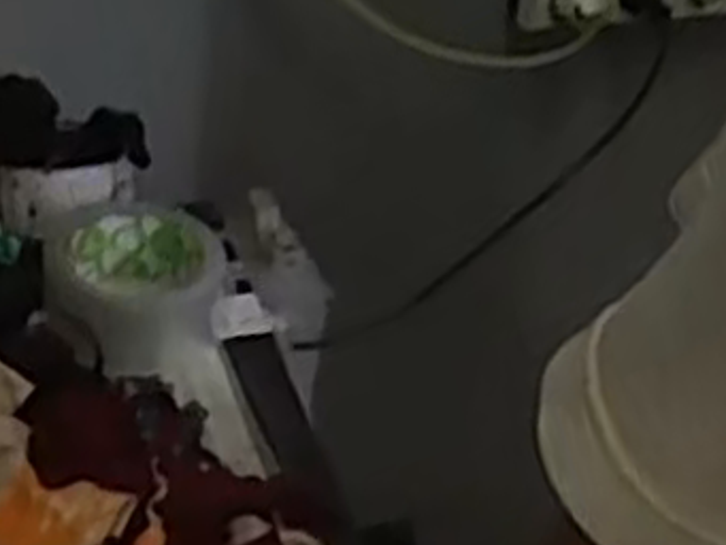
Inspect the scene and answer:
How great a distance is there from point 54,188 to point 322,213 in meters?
0.420

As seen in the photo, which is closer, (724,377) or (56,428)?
(724,377)

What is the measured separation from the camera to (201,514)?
713 mm

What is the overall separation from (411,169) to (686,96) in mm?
224

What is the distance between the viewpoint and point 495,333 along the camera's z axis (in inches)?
49.08

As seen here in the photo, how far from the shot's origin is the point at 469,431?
127.8 cm

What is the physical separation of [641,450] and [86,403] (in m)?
0.448

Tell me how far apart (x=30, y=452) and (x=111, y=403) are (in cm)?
6.0

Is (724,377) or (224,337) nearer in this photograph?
(724,377)

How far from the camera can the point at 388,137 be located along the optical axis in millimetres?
1271

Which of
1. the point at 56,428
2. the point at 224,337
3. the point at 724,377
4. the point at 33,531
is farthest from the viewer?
the point at 224,337

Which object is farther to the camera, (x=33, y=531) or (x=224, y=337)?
(x=224, y=337)

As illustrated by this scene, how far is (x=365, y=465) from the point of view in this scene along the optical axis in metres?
1.256

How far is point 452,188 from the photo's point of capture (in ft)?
4.260

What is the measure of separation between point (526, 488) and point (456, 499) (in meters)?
0.062

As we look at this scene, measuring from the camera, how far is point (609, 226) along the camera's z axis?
1254mm

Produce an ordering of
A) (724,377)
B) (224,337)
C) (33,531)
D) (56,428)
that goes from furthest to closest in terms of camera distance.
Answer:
1. (224,337)
2. (56,428)
3. (33,531)
4. (724,377)

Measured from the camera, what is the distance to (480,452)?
1290mm

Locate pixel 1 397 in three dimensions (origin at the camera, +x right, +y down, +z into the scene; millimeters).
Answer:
(-174, 60, 737)

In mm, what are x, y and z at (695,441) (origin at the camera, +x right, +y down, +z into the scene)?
(74, 38, 354)

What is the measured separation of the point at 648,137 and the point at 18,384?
65.7 centimetres

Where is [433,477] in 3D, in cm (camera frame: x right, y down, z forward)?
(5.7, 16.9, 128.5)

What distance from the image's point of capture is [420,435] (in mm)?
1261
